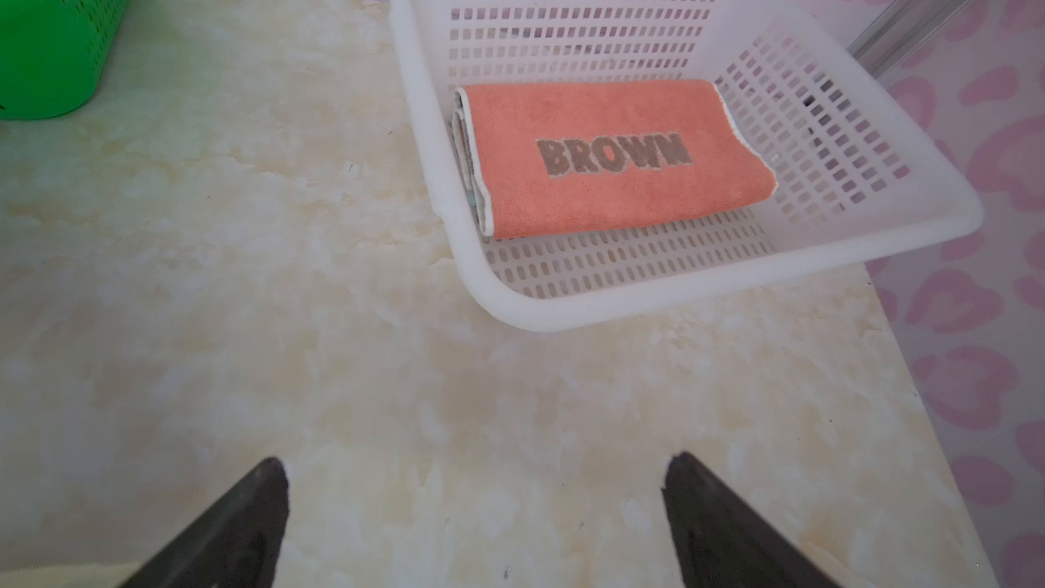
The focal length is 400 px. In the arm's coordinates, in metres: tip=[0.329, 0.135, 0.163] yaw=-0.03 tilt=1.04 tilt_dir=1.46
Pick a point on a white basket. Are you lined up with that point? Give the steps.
White basket: pixel (709, 289)
Where the gripper would land if lowered vertically: (430, 502)
Offset right in the image ≈ 0.118 m
Offset up in the image ≈ 0.076 m
Image right, in the arm's axes = (cos(yaw), sin(yaw)) = (cos(-0.03), sin(-0.03)) = (1.000, -0.030)
Image up, in the arm's axes = (-sin(yaw), cos(yaw)) = (0.030, 1.000)
Move = offset right * image right + offset up * image up = 0.118 * (1.000, -0.030) + 0.076 * (0.030, 1.000) = (0.120, 0.072) m
Target = tip + move = (0.329, 0.135) + (0.120, 0.072) = (0.449, 0.207) m
Length of the move = sqrt(0.120^2 + 0.072^2) = 0.140 m
Lined up (within 0.02 m)? 0.140 >= 0.02, so no
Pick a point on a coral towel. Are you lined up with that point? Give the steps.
Coral towel: pixel (617, 158)
Where the gripper would land if lowered vertically: (430, 502)
Offset right in the image ≈ 0.143 m
Offset up in the image ≈ 0.232 m
Image right, in the arm's axes = (cos(yaw), sin(yaw)) = (cos(-0.03), sin(-0.03)) = (1.000, -0.030)
Image up, in the arm's axes = (-sin(yaw), cos(yaw)) = (0.030, 1.000)
Move = offset right * image right + offset up * image up = 0.143 * (1.000, -0.030) + 0.232 * (0.030, 1.000) = (0.150, 0.228) m
Target = tip + move = (0.329, 0.135) + (0.150, 0.228) = (0.479, 0.363) m
Length of the move = sqrt(0.150^2 + 0.228^2) = 0.273 m
Lined up (within 0.02 m)? 0.273 >= 0.02, so no
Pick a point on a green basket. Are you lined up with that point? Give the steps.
Green basket: pixel (31, 49)
Where the gripper would land if lowered vertically: (430, 502)
Offset right in the image ≈ -0.261 m
Offset up in the image ≈ 0.221 m
Image right, in the arm's axes = (cos(yaw), sin(yaw)) = (cos(-0.03), sin(-0.03)) = (1.000, -0.030)
Image up, in the arm's axes = (-sin(yaw), cos(yaw)) = (0.030, 1.000)
Move = offset right * image right + offset up * image up = -0.261 * (1.000, -0.030) + 0.221 * (0.030, 1.000) = (-0.254, 0.229) m
Target = tip + move = (0.329, 0.135) + (-0.254, 0.229) = (0.075, 0.364) m
Length of the move = sqrt((-0.254)^2 + 0.229^2) = 0.342 m
Lined up (within 0.02 m)? 0.342 >= 0.02, so no
